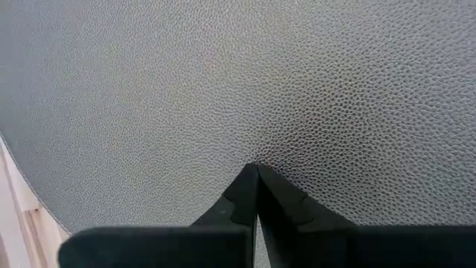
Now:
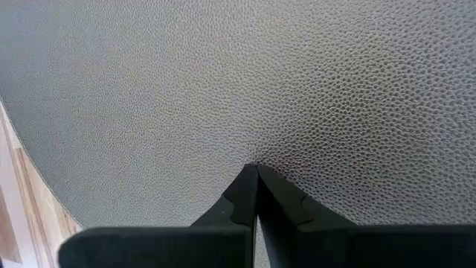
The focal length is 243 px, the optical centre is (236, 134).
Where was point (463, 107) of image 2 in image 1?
out of view
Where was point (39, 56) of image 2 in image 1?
[49, 93]
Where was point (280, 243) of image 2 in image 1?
on the gripper
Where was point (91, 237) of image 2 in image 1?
on the gripper
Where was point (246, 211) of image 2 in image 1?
on the gripper
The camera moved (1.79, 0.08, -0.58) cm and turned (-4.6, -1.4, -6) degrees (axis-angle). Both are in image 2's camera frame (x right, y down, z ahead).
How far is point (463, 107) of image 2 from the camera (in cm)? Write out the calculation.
Same point in image 1: out of view, so can't triangulate
Estimated depth ~ 7.4 cm
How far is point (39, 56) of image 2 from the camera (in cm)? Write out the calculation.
Same point in image 1: (49, 93)
Lens distortion: small
Without the rotation = (49, 93) rotated by (4.6, 1.4, 6) degrees = (61, 54)
Disparity in x = 61 - 39 = 22 px
Pixels from centre = 61 - 236 = -175 px
Depth = (focal length * move right - pixels from centre * move ahead) / disparity = (243 * 1.79 - (-175) * (-0.58)) / 22 = (434.97 - 101.5) / 22 = 333.47 / 22 = 15.2 cm
